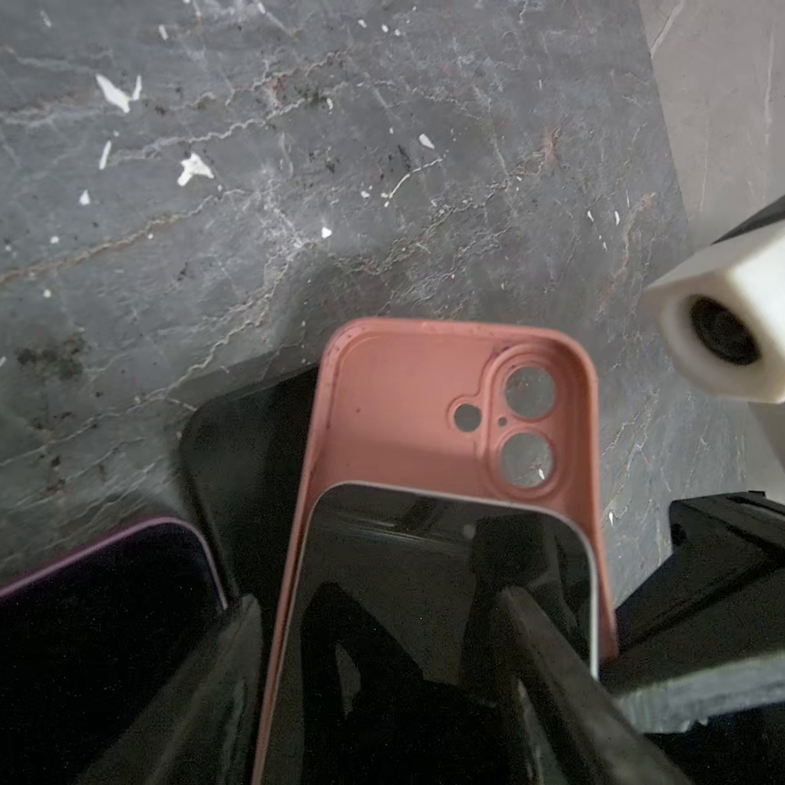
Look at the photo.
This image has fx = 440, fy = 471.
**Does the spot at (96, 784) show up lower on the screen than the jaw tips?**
Yes.

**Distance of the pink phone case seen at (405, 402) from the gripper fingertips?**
5.1 centimetres away.

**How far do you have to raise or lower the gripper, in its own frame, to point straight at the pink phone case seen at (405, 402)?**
Go 2.8 centimetres up.

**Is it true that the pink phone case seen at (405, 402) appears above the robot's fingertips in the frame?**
Yes.

